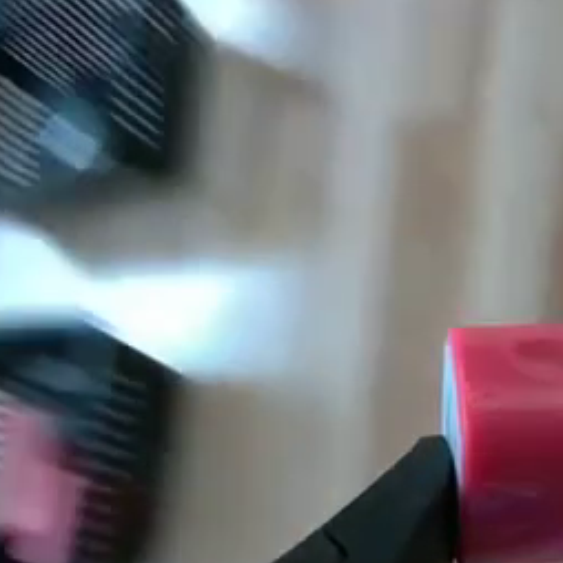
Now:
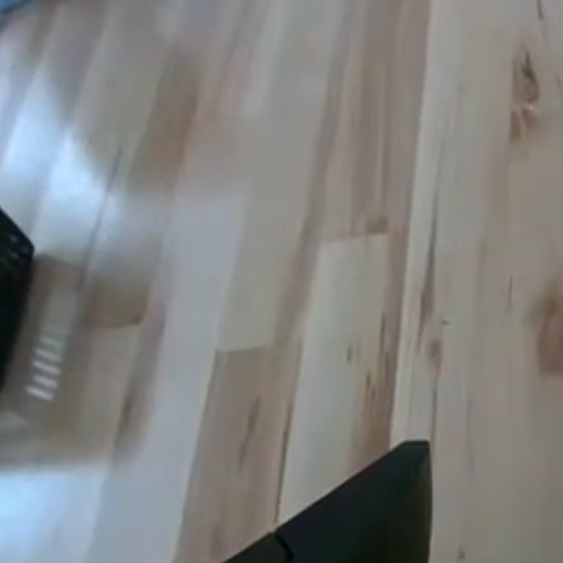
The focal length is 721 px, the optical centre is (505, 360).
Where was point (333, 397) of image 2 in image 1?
[526, 162]
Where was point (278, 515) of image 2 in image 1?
[473, 287]
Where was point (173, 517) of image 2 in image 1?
[366, 293]
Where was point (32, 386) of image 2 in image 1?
[215, 176]
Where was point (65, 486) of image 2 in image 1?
[257, 269]
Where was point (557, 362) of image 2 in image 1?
out of view
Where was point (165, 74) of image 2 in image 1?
out of view
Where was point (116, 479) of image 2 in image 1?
[306, 260]
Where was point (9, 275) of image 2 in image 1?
[182, 62]
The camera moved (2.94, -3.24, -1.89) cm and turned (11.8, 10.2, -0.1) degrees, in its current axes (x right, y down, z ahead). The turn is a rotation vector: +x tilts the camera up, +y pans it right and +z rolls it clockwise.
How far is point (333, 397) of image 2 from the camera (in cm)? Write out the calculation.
Same point in image 1: (526, 162)
Lens distortion: small
With the camera's turn undone = (526, 162) rotated by (-11.8, -10.2, 0.1) degrees = (398, 314)
Shift in y = 314 - 397 = -83 px
Pixels from centre = 314 - 360 = -46 px
Depth = (focal length * move down - pixels from centre * move ahead) / shift = (721 * (-3.24) - (-46) * (-1.89)) / (-83) = (-2336.04 - 86.94) / (-83) = -2422.98 / (-83) = 29.2 cm
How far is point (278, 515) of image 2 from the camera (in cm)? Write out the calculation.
Same point in image 1: (473, 287)
Lens distortion: small
With the camera's turn undone = (473, 287) rotated by (-11.8, -10.2, 0.1) degrees = (341, 436)
Shift in y = 436 - 515 = -79 px
Pixels from centre = 436 - 360 = 76 px
Depth = (focal length * move down - pixels from centre * move ahead) / shift = (721 * (-3.24) - 76 * (-1.89)) / (-79) = (-2336.04 - (-143.64)) / (-79) = -2192.4 / (-79) = 27.8 cm
